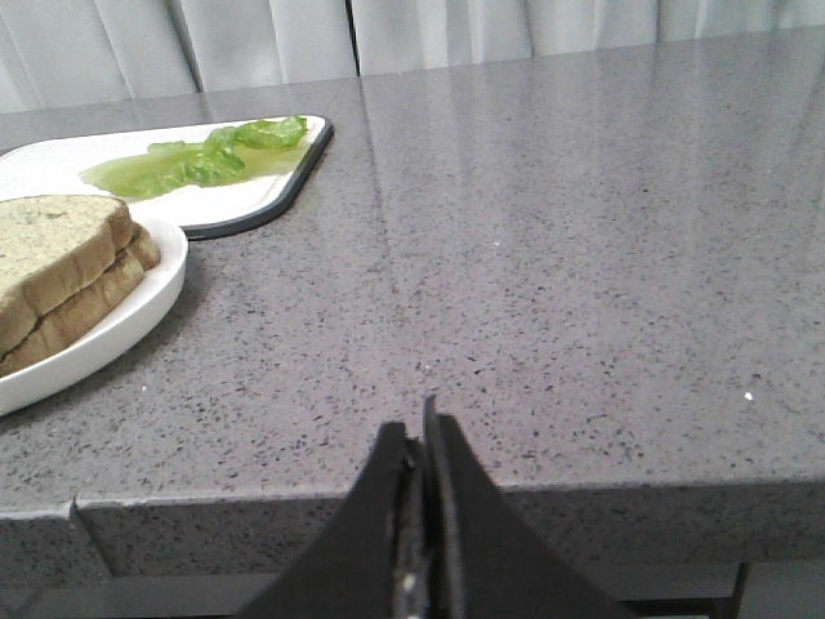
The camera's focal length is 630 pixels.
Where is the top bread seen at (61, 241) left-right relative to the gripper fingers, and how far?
Left by 0.167 m
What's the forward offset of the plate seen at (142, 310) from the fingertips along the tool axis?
Approx. 0.158 m
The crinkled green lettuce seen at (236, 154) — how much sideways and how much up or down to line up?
Left by 0.133 m, then up by 0.003 m
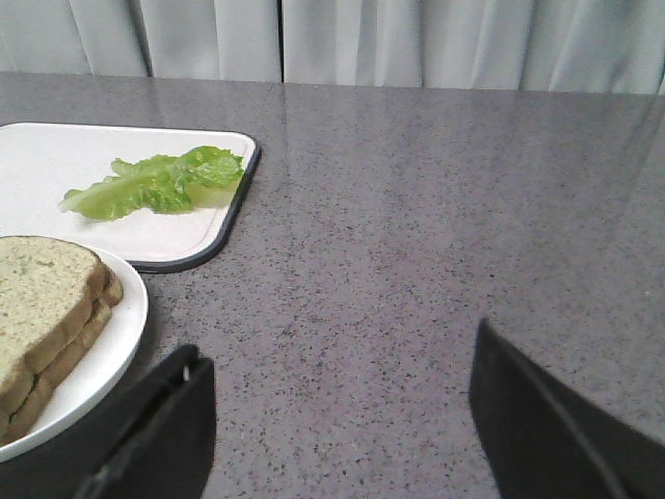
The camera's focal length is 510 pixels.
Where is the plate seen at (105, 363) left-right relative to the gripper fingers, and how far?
Left by 0.144 m
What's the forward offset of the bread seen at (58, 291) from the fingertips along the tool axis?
Approx. 0.192 m
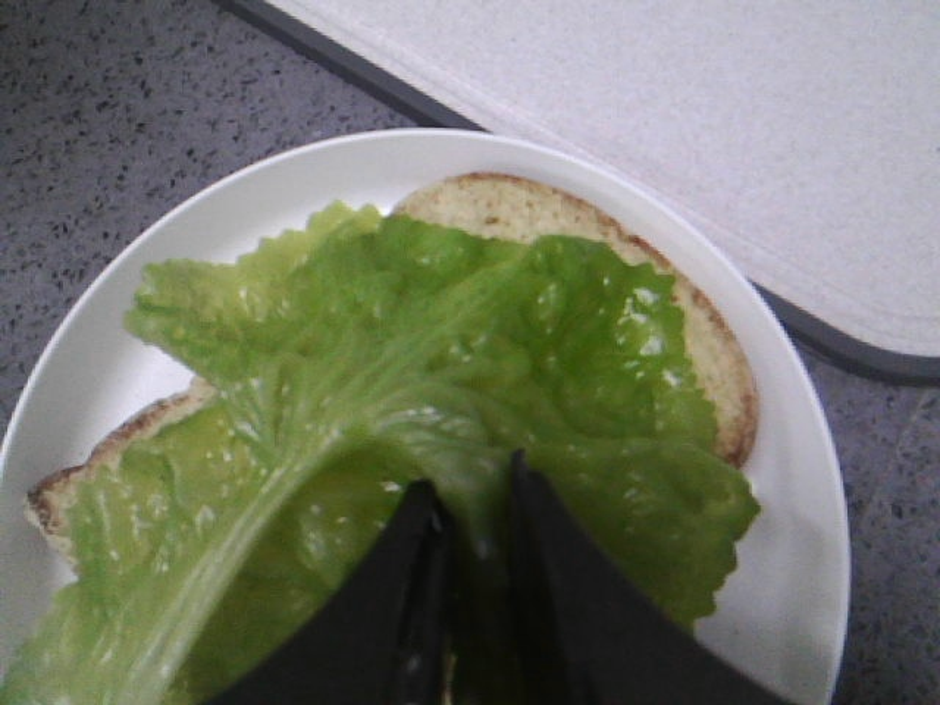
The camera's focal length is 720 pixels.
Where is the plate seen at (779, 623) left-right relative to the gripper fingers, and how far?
Right by 0.064 m
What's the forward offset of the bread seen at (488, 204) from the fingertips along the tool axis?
Approx. 0.083 m
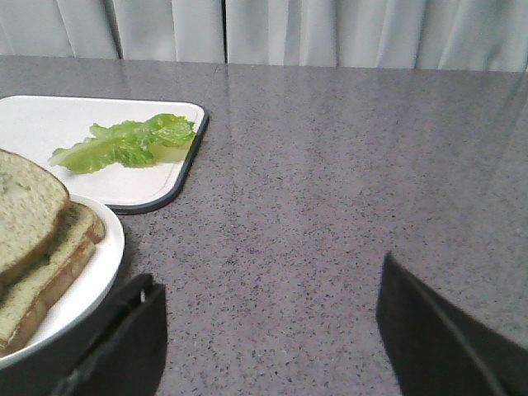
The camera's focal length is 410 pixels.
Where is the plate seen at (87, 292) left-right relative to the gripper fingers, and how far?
Left by 0.138 m
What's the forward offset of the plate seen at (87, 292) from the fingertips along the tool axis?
Approx. 0.167 m
